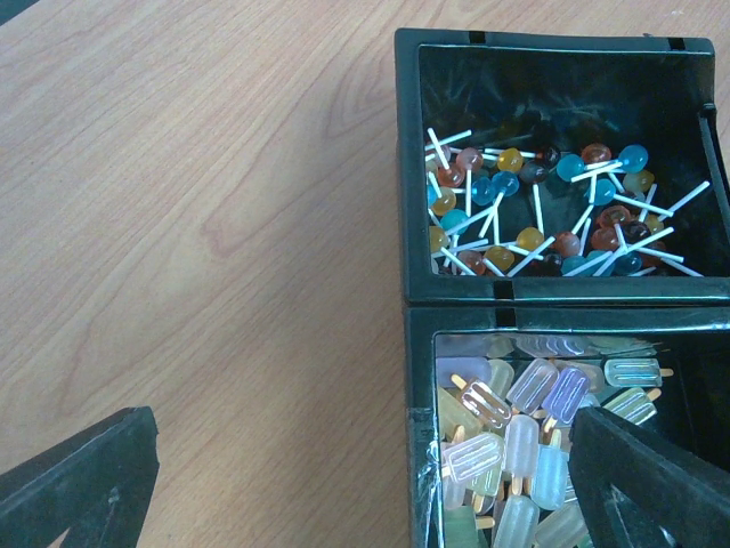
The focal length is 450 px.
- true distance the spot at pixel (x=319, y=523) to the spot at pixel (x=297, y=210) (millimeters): 156
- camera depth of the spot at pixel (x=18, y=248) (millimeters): 232
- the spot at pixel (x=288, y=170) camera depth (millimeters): 253
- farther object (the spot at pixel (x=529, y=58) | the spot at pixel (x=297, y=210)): spot at pixel (x=297, y=210)
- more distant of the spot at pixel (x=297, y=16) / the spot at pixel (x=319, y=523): spot at pixel (x=297, y=16)
